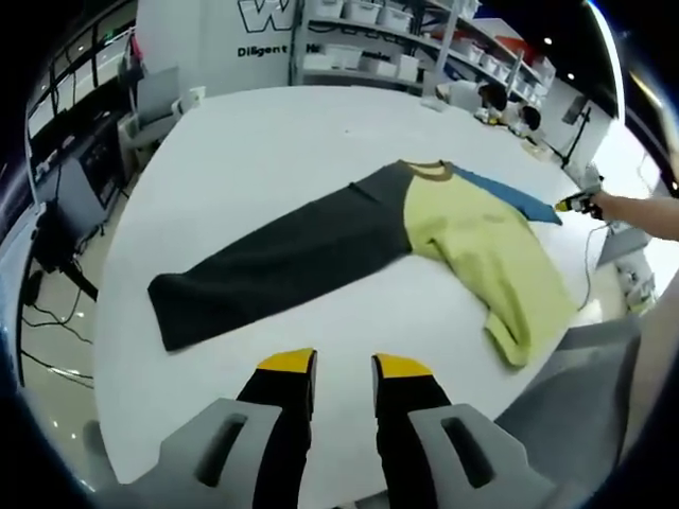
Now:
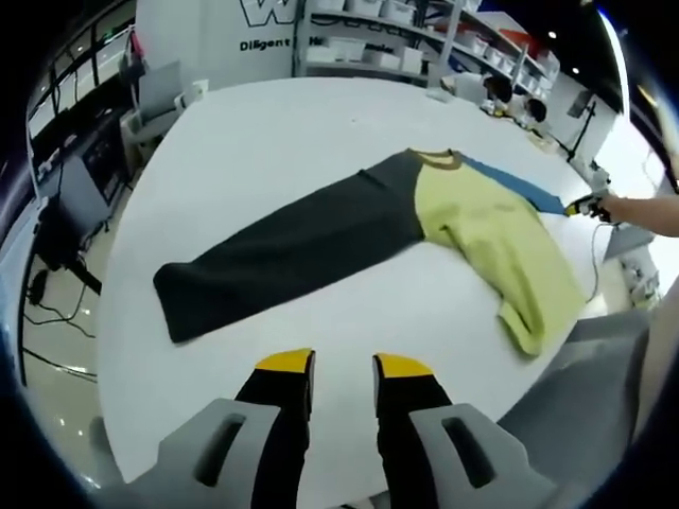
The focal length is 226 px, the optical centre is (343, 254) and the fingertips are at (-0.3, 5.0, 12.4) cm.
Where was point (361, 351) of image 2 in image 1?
[357, 356]
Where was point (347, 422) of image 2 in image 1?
[346, 424]
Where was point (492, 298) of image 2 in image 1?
[479, 309]
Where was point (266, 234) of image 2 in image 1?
[262, 245]
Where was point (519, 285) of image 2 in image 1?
[505, 298]
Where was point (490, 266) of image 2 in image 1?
[477, 279]
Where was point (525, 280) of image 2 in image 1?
[512, 292]
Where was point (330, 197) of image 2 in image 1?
[321, 211]
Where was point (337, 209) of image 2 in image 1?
[330, 221]
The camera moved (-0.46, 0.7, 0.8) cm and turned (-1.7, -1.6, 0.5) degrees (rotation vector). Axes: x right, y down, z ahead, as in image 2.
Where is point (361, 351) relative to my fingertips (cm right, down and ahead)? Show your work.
Match in image 1: (357, 356)
Lens distortion: small
Without the rotation = (357, 356) rotated by (1.7, 1.6, -0.5) degrees = (364, 348)
Parallax in x = 364 - 361 = 3 px, too small to triangulate
Estimated depth: about 18.6 cm
Right of the camera: about 1.5 cm
Down from the camera: about 8.6 cm
Offset = (right, down, depth) - fingertips = (1.5, 8.6, 18.6) - (-0.3, 5.0, 12.4) = (1.8, 3.6, 6.2) cm
Between the fingers? no
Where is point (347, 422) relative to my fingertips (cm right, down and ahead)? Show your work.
Match in image 1: (346, 424)
Lens distortion: too large to triangulate
Estimated depth: about 14.8 cm
Right of the camera: about 0.3 cm
Down from the camera: about 13.9 cm
Offset = (right, down, depth) - fingertips = (0.3, 13.9, 14.8) - (-0.3, 5.0, 12.4) = (0.6, 8.9, 2.4) cm
Between the fingers? no
